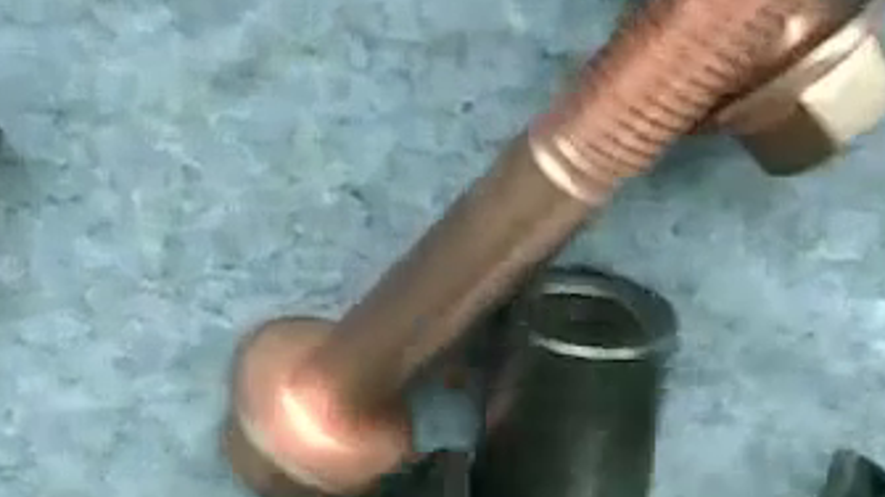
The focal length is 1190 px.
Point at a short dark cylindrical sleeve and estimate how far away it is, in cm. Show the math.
Location: (566, 463)
Edges: (478, 445), (650, 472)
Size in the image = √((650 − 478)² + (472 − 445)²) = 174 px
True size ≈ 1.7 cm
Distance = focal length × true size ÷ size in the image = 1190 × 1.7 ÷ 174 = 11.6 cm
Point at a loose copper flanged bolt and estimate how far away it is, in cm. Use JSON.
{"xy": [556, 194], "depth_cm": 9.9}
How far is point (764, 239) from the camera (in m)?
0.117
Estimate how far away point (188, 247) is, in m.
0.119
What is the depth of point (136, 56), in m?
0.112
